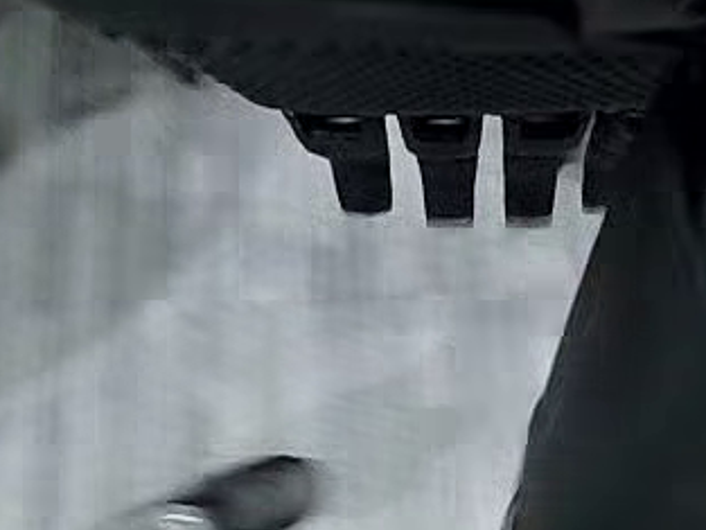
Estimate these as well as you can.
distance from camera to point (50, 41)? A rough figure will do.
About 0.79m
Need the closer of point (680, 1) and point (147, 163) to the camera.
Point (680, 1)
how far away is point (477, 267) from point (147, 163)
A rough figure will do.
About 0.34m
depth of point (265, 465)
A rough figure will do.
About 0.60m
What is the depth separation between point (682, 382) and point (71, 384), the farther of the two? A rough figure will do.
About 0.62m
If you measured straight from point (265, 465) to point (682, 382) with a ruler, what would you get? A rough figure will do.
About 0.58m
Between point (680, 1) and point (71, 384), what's the distance? A rough figure will do.
About 0.69m
Depth to point (477, 267), please. A rough figure will do.
About 0.65m
